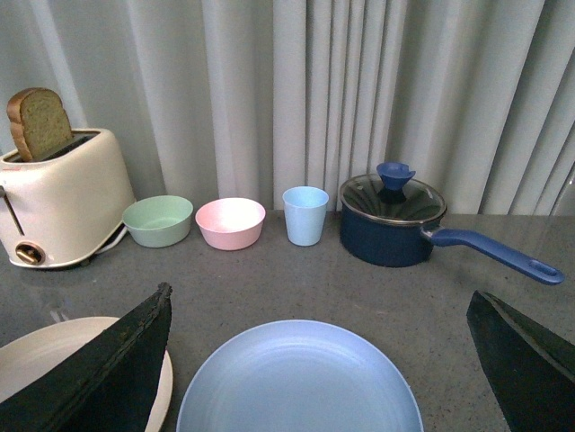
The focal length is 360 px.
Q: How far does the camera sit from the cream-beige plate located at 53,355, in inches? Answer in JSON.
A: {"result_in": 15.7}
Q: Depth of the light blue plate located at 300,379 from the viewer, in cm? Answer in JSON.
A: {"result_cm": 38.5}
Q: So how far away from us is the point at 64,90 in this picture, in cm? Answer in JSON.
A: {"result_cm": 59.9}
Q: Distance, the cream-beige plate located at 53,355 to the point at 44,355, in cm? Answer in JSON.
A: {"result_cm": 0.9}
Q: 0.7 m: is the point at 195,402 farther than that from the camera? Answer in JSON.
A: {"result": false}
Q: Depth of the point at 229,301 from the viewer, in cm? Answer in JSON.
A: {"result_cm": 49.1}
